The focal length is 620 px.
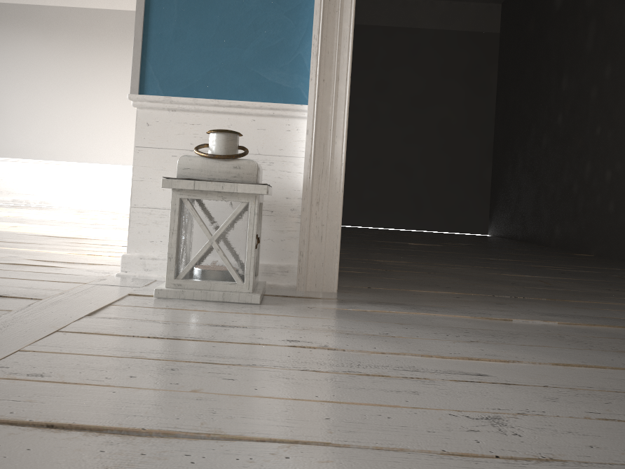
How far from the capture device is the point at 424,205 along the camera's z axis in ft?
26.3

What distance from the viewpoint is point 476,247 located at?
503cm

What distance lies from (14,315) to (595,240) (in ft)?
15.4

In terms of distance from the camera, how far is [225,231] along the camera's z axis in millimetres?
1716

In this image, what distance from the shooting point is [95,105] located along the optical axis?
7941mm

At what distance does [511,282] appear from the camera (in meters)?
2.65

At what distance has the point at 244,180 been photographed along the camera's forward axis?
1695mm

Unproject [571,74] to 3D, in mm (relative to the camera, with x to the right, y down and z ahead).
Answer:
(2361, -1456, 5592)

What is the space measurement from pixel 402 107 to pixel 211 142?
650 centimetres

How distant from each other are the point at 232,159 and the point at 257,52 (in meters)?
0.49

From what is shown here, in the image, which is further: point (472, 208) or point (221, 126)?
point (472, 208)

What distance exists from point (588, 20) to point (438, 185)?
3.09 m

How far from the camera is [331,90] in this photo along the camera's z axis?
1963mm

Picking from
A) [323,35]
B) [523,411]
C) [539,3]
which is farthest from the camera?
[539,3]

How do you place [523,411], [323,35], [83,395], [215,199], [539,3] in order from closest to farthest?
[83,395] < [523,411] < [215,199] < [323,35] < [539,3]

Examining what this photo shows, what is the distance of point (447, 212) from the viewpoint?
803 cm

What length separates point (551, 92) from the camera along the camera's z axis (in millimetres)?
6045

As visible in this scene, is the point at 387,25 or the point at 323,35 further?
the point at 387,25

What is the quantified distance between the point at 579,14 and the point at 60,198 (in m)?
6.39

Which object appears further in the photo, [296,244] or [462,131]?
[462,131]

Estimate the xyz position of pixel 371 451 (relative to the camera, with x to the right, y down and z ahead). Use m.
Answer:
(0.07, 0.25, 0.75)

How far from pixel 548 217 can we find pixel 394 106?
9.00 ft

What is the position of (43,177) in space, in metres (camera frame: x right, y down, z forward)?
(-3.50, -0.75, 7.98)
